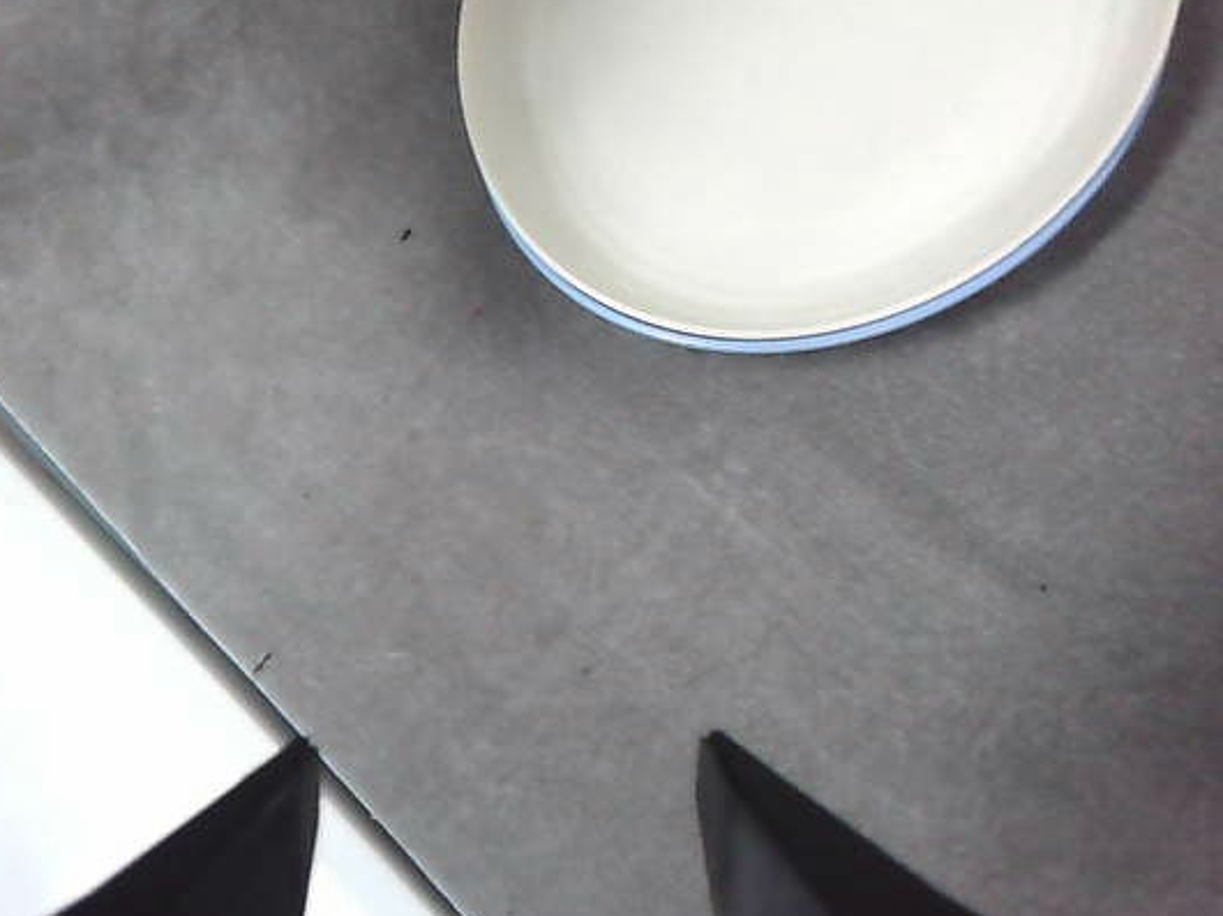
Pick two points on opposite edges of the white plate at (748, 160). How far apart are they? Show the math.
Actual size ≈ 17.8 cm
Opposite edges: (478, 159), (1115, 159)
Size in the image = 1115 − 478 = 637 px
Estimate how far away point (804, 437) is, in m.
0.309
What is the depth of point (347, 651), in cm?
34.6
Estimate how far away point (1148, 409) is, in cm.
27.9
